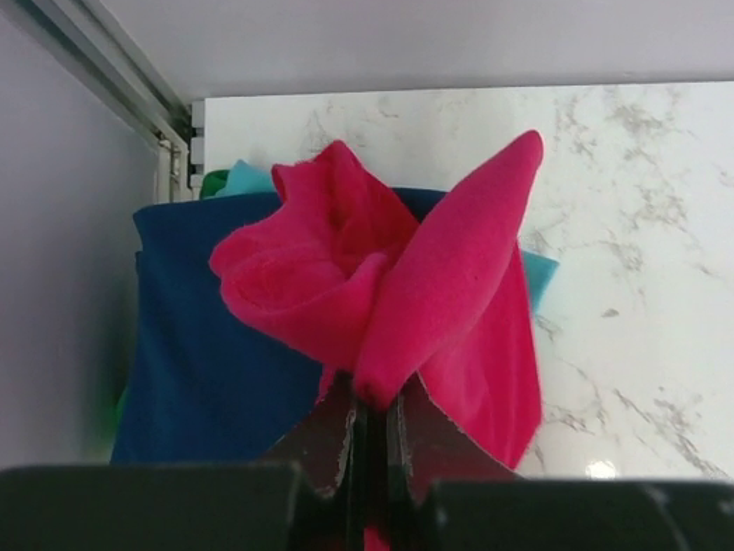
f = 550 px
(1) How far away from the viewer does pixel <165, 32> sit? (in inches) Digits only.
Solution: 13.8
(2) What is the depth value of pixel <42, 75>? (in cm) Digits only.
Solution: 30.3
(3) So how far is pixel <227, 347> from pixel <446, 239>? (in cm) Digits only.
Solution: 20.6
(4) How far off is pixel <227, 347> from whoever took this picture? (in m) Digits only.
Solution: 0.317
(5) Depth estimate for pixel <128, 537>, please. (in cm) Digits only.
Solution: 3.1
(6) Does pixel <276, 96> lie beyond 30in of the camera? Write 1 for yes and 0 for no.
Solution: 0
